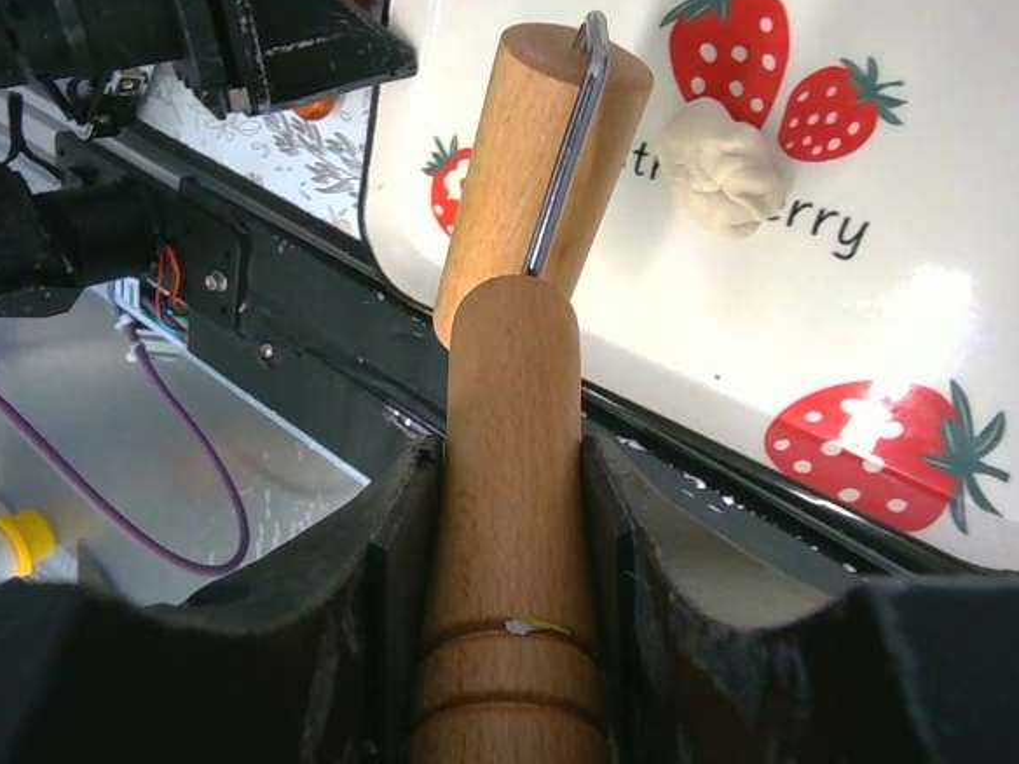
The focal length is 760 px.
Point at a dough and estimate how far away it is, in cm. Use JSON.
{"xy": [716, 157], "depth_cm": 28.8}
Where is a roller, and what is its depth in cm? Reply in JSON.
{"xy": [510, 698], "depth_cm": 9.7}
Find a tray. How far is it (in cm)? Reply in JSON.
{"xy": [957, 349], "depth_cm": 27.4}
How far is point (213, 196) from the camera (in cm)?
47.4
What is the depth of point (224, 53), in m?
0.29
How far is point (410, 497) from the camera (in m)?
0.11
